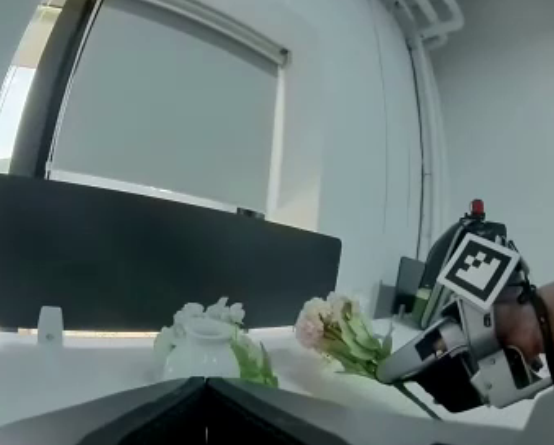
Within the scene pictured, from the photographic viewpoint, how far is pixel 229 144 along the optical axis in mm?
790

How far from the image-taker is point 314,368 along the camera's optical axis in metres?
0.392

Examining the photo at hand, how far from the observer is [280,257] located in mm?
548

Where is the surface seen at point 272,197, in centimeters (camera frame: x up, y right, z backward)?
(9.1, -1.6, -90.1)

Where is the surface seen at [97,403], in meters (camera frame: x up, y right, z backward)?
(-0.063, -0.059, -0.056)

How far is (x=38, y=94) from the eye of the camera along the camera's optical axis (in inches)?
16.94

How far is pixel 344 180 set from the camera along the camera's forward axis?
884 mm

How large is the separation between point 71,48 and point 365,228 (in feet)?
3.797

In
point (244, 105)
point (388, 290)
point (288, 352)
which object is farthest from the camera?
point (388, 290)

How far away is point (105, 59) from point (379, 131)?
1.087 meters

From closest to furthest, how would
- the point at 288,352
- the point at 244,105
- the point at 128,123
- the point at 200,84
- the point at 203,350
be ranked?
1. the point at 203,350
2. the point at 288,352
3. the point at 128,123
4. the point at 200,84
5. the point at 244,105

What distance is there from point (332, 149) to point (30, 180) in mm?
818

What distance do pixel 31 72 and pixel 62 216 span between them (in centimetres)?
54.3

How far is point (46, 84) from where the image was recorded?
1.459ft

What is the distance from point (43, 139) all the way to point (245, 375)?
71.7cm

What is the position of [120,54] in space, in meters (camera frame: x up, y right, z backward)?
(0.501, -0.403, -0.553)

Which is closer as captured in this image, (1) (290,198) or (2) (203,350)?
(2) (203,350)

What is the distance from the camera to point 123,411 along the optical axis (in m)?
0.054

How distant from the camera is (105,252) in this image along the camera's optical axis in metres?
0.311

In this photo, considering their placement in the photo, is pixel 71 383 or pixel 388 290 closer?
pixel 71 383

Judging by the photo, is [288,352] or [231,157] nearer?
[288,352]

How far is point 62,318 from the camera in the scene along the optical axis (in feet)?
0.853

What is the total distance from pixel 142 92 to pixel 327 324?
72.5 centimetres
